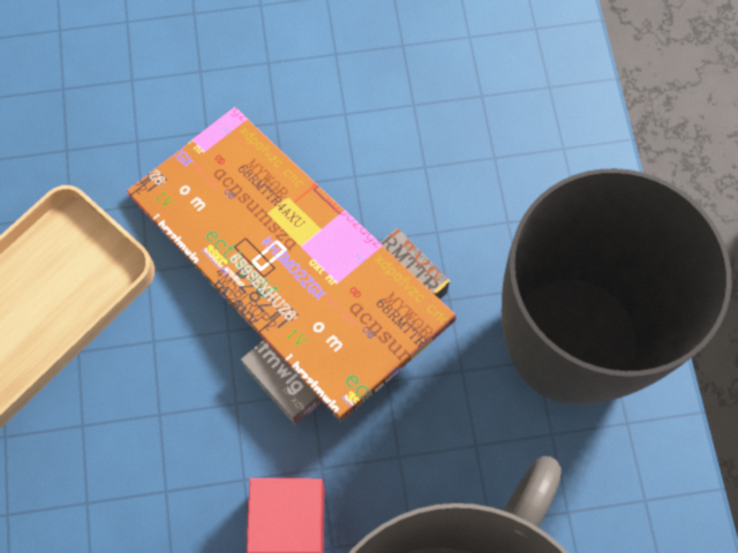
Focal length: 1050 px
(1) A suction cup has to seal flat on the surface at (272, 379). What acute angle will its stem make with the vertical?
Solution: Approximately 0 degrees.
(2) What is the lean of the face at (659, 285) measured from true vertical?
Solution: Approximately 8 degrees.
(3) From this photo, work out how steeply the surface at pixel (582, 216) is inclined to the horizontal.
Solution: Approximately 85 degrees.
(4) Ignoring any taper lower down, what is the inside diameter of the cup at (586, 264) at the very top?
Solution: Approximately 7.6 centimeters.
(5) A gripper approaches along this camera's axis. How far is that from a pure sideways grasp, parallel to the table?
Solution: Approximately 71 degrees.
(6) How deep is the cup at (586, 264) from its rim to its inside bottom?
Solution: Approximately 9.1 centimeters.
